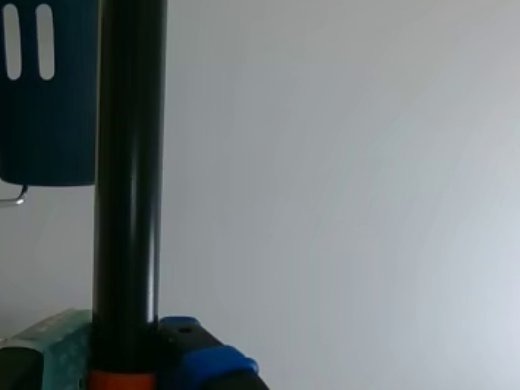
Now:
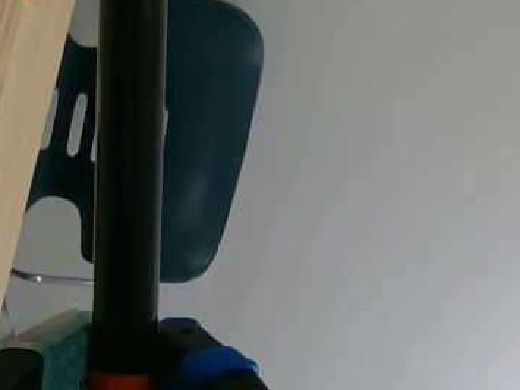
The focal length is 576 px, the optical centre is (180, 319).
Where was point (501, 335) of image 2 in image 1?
[438, 174]
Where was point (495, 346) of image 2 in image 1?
[436, 188]
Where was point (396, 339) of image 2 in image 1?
[339, 205]
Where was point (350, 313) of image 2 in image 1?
[289, 189]
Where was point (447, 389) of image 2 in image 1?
[400, 244]
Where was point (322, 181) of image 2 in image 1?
[229, 54]
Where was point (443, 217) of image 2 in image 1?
[355, 63]
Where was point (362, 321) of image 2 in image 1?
[303, 195]
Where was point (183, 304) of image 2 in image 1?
hidden
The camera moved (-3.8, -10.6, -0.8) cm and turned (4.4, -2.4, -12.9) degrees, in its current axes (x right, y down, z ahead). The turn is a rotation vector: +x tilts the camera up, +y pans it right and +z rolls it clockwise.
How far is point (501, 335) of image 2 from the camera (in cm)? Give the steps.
Same point in image 1: (438, 174)
Lens distortion: small
Corrected for the turn = (438, 174) rotated by (-4.4, 2.4, 12.9) degrees = (485, 281)
Disparity in y = 281 − 335 = -54 px
Pixels from centre = 281 − 319 = -38 px
Depth = (focal length × move down − pixels from centre × move ahead) ÷ disparity = (576 × (-10.6) − (-38) × (-0.8)) ÷ (-54) = (-6105.6 − 30.4) ÷ (-54) = -6136 ÷ (-54) = 113.6 cm
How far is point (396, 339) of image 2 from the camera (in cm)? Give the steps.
Same point in image 1: (339, 205)
Lens distortion: small
Corrected for the turn = (339, 205) rotated by (-4.4, 2.4, 12.9) degrees = (380, 290)
Disparity in y = 290 − 339 = -49 px
Pixels from centre = 290 − 319 = -29 px
Depth = (focal length × move down − pixels from centre × move ahead) ÷ disparity = (576 × (-10.6) − (-29) × (-0.8)) ÷ (-49) = (-6105.6 − 23.2) ÷ (-49) = -6128.8 ÷ (-49) = 125.1 cm
